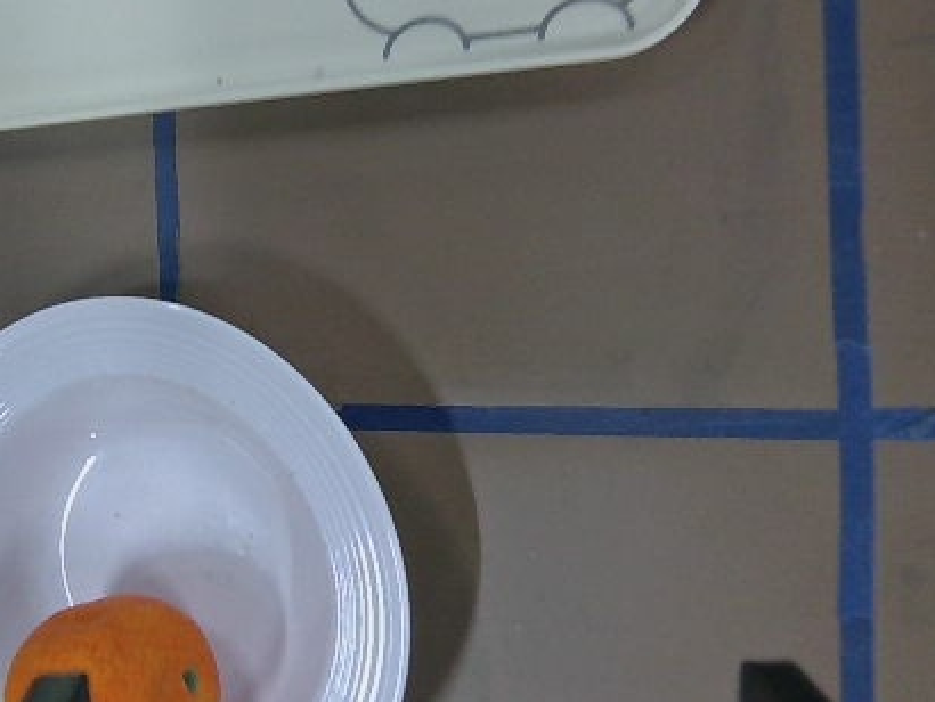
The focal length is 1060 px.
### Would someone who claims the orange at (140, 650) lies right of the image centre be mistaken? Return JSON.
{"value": "yes"}

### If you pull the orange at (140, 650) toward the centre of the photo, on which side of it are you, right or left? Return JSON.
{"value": "right"}

